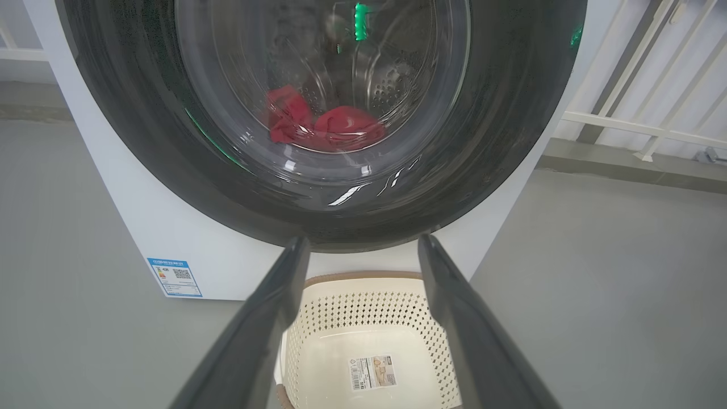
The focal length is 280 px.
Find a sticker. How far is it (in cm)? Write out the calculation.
Location: (370, 370)
Endpoints: (350, 375), (393, 369)
Size in the image = sqrt((393 - 350)**2 + (375 - 369)**2) = 43 px
Actual size ~ 7.8 cm
Depth = focal length * actual size / size in the image = 280 * 7.8 / 43 = 50.8 cm
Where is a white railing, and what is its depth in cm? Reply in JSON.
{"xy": [660, 132], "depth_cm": 127.5}
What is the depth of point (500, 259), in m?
0.758
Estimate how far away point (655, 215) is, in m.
1.046
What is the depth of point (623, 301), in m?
0.690
